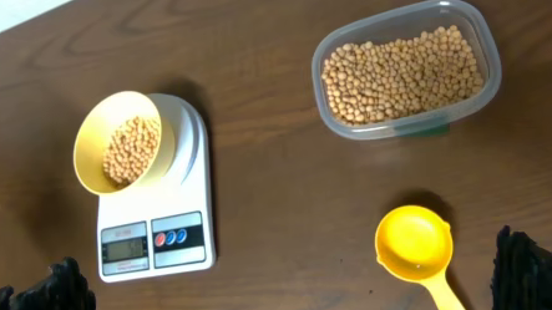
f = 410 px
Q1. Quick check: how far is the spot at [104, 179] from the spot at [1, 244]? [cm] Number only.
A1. 24.4

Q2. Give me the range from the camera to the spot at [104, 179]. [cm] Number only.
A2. 46.4

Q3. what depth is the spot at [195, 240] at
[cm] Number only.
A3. 44.7

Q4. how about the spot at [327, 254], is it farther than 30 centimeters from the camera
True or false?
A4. True

